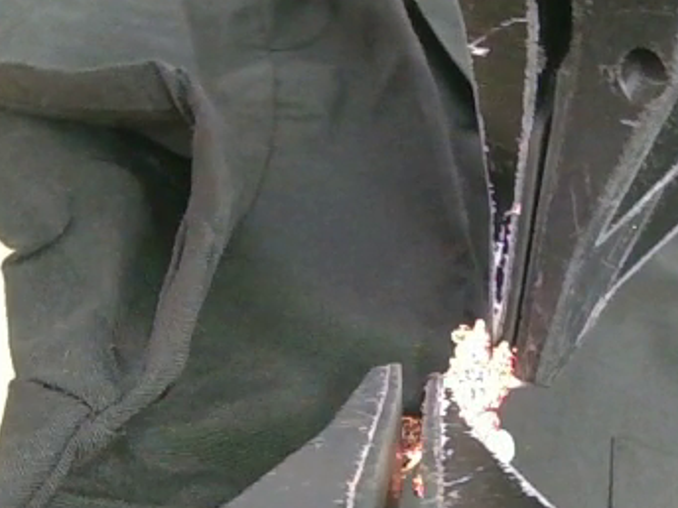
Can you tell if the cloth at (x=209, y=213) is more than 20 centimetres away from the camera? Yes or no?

yes

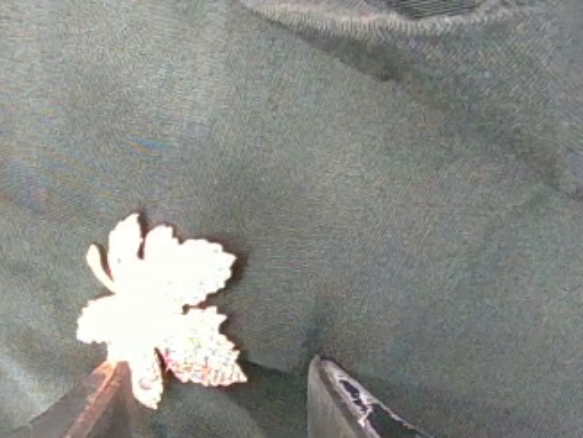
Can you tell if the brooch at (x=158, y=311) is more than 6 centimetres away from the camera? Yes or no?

yes

